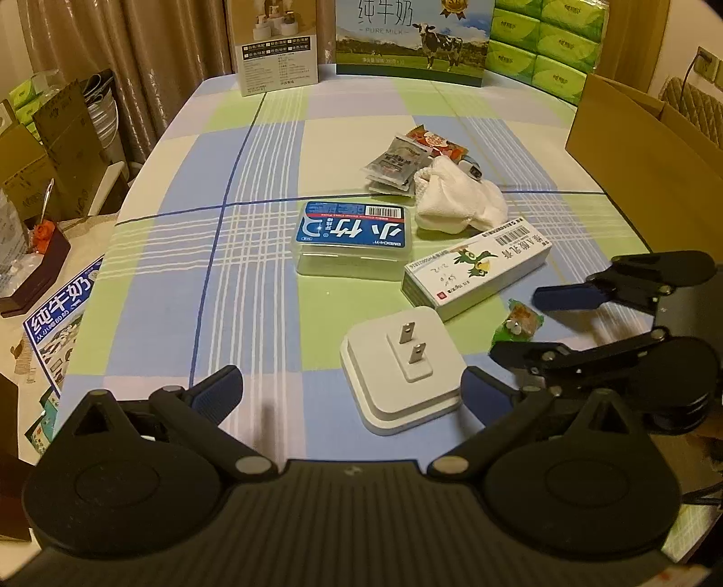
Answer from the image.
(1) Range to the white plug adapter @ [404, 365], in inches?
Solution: 6.8 in
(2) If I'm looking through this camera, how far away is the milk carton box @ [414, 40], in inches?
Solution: 18.7 in
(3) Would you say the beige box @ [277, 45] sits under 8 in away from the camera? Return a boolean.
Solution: false
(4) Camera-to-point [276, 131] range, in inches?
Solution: 15.7 in
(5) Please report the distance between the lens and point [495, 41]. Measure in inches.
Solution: 21.8 in
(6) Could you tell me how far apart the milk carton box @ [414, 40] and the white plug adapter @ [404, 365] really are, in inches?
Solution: 22.5 in
